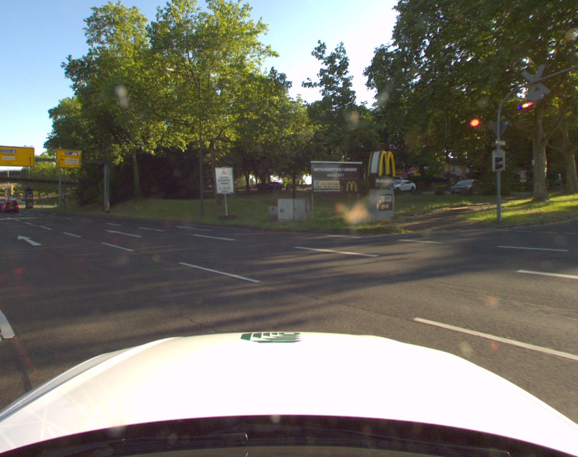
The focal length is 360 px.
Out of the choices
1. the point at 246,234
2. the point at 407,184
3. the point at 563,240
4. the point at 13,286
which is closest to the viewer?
the point at 13,286

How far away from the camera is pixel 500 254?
9067 mm

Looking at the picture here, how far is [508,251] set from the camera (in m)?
9.55

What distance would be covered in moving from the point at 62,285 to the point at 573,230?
1589 centimetres

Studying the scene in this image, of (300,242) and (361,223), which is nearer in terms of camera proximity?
(300,242)

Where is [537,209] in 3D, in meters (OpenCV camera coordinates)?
(12.64, -1.03, 19.52)

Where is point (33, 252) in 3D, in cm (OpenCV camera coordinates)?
(-800, 73, 1099)

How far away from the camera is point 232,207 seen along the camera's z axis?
2816 cm

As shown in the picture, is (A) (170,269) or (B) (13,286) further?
(A) (170,269)

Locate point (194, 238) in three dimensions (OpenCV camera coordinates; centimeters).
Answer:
(-373, 38, 1416)

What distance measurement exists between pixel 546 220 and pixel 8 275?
18855 mm

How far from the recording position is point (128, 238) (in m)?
14.5

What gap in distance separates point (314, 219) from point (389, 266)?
32.2 feet

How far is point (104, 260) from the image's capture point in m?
9.40

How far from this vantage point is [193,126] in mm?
29840

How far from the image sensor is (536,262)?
8029 mm

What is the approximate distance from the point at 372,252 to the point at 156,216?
2304 centimetres

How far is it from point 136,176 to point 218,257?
3554cm

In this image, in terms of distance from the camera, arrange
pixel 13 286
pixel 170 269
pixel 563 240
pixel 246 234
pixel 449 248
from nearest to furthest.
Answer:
pixel 13 286 → pixel 170 269 → pixel 449 248 → pixel 563 240 → pixel 246 234

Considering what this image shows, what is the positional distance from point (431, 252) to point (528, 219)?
9065mm

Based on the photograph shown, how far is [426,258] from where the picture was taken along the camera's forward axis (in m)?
8.69

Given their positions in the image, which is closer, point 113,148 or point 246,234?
point 246,234

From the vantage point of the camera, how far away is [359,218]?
18.1 meters
